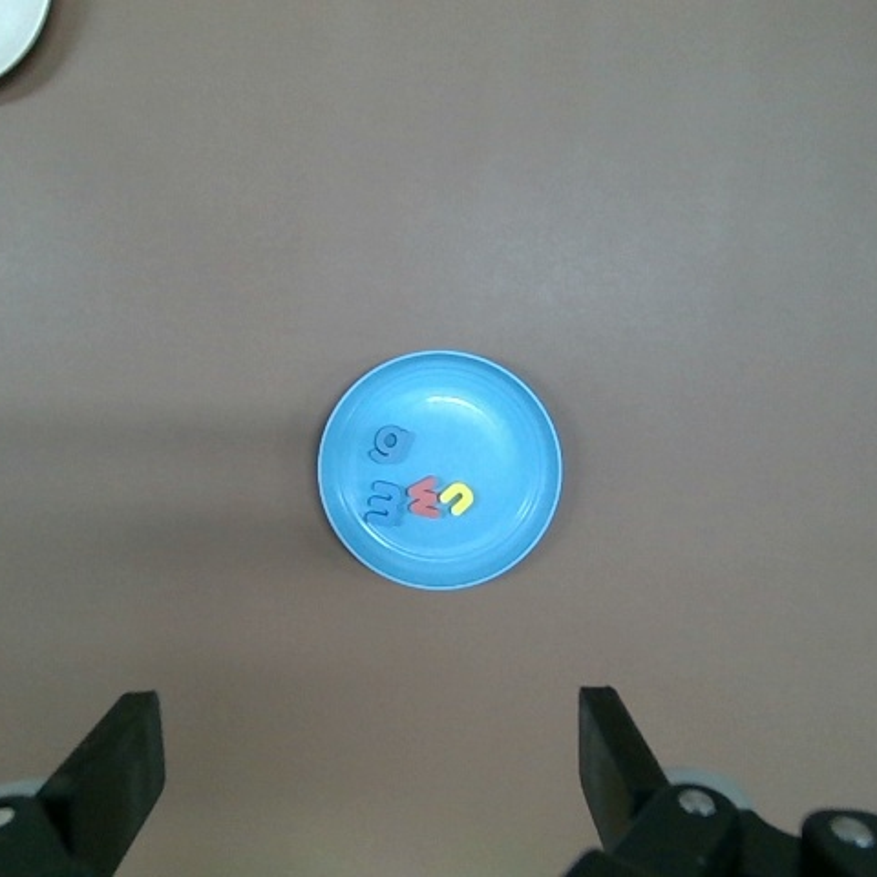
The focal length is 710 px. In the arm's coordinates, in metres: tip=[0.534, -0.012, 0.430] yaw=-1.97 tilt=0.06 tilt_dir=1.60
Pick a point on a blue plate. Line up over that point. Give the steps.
Blue plate: at (441, 448)
Where the gripper would land: (427, 442)
Offset right in the image ≈ 0.011 m
Offset up in the image ≈ -0.006 m
Image right, in the arm's axes = (cos(yaw), sin(yaw)) = (cos(-1.97), sin(-1.97)) = (-0.389, -0.921)
Image up, in the arm's axes = (-sin(yaw), cos(yaw)) = (0.921, -0.389)
Move = offset right · image right + offset up · image up = 0.011 · (-0.389, -0.921) + (-0.006) · (0.921, -0.389) = (-0.010, -0.008) m
New position = tip + move = (0.534, -0.012) + (-0.010, -0.008) = (0.524, -0.020) m
Length of the move = √((-0.010)² + (-0.008)²) = 0.013 m
Lined up to begin with (within 0.02 m)? 0.013 < 0.02, so yes
